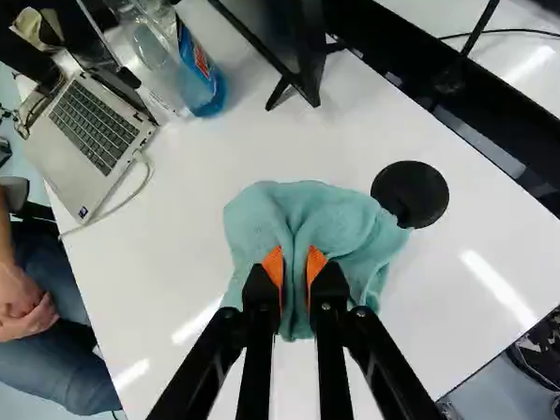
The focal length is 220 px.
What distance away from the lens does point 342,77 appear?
0.335 m

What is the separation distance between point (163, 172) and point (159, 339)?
259 mm

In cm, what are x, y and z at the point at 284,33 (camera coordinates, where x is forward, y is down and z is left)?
(23.6, -18.4, -0.5)

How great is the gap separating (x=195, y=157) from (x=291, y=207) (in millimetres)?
250

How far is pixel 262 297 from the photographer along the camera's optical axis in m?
0.118

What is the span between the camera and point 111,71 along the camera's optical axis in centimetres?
36.7

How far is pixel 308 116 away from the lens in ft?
1.106

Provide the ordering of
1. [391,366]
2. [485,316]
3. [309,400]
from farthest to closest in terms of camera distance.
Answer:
[309,400], [485,316], [391,366]

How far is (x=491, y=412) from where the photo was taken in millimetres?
703

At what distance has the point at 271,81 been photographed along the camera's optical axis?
1.224 ft

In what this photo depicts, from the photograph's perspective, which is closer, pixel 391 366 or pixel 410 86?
pixel 391 366

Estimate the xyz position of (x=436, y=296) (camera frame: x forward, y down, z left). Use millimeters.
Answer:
(234, 97, -174)

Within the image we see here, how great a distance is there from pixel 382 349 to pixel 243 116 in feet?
1.198

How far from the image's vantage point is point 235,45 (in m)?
0.415

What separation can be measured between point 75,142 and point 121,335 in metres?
0.382

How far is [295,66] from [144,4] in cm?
18.7

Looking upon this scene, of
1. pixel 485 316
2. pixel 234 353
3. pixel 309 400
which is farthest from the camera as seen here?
pixel 309 400

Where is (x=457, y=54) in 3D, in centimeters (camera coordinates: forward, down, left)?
(28.4, -20.7, -23.6)

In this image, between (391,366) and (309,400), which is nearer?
(391,366)

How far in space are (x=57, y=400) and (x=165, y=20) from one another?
0.962m

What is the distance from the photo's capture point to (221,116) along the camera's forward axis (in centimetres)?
38.6

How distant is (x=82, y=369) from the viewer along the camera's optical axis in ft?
2.099
